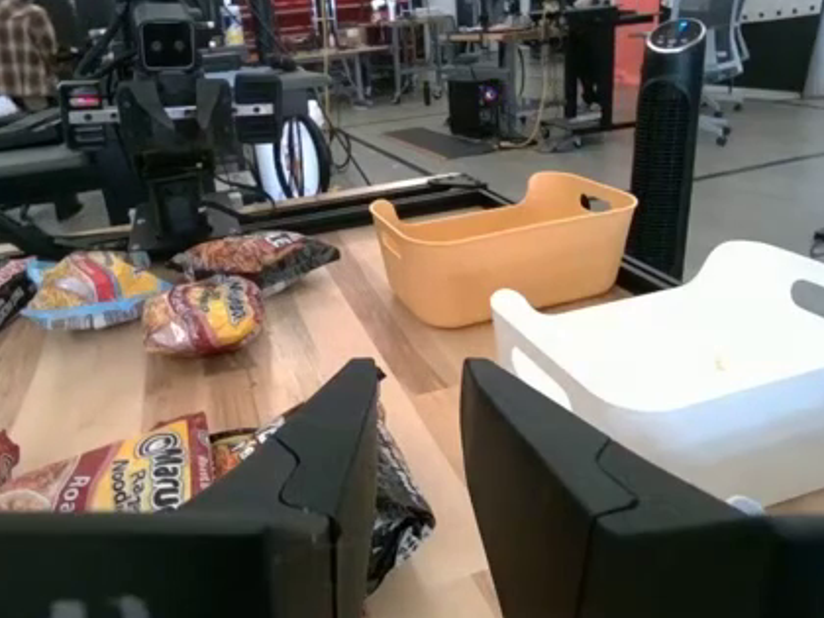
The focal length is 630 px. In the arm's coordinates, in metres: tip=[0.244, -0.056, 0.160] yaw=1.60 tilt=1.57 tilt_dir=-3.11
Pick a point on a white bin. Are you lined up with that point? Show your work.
White bin: pixel (760, 399)
Where the gripper would land, going straight down: below the image
Offset right in the image ≈ 0.156 m
Offset up in the image ≈ 0.146 m
Image right, in the arm's axes = (cos(yaw), sin(yaw)) = (cos(1.60), sin(1.60)) = (-0.029, 1.000)
Image up, in the arm's axes = (-sin(yaw), cos(yaw)) = (-1.000, -0.029)
Move = offset right × image right + offset up × image up = 0.156 × (-0.029, 1.000) + 0.146 × (-1.000, -0.029) = (-0.151, 0.152) m
Goal = tip + move = (0.244, -0.056) + (-0.151, 0.152) = (0.093, 0.096) m
Length of the move = √((-0.151)² + 0.152²) = 0.214 m
Lined up (within 0.02 m)? 0.214 ≥ 0.02, so no
